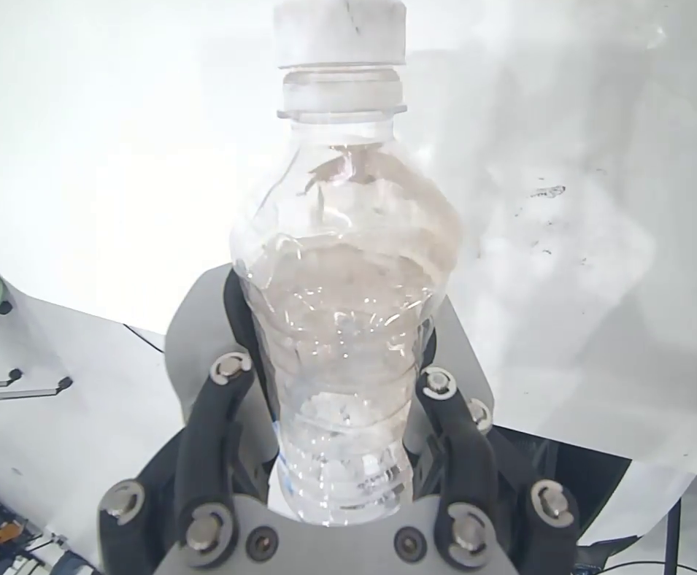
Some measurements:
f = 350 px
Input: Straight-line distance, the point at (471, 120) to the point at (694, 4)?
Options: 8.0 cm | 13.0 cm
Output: 8.0 cm
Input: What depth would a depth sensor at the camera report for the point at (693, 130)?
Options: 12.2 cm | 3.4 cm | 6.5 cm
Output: 12.2 cm
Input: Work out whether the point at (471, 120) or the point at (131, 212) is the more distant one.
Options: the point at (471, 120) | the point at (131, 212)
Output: the point at (131, 212)
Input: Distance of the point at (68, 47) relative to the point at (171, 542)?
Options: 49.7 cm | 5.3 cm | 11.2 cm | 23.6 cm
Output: 23.6 cm
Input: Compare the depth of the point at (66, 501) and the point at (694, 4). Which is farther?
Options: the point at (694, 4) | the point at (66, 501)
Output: the point at (66, 501)
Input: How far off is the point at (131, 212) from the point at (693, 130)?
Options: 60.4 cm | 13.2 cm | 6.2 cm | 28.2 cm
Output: 28.2 cm
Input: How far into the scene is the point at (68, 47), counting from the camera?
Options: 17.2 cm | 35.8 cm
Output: 17.2 cm
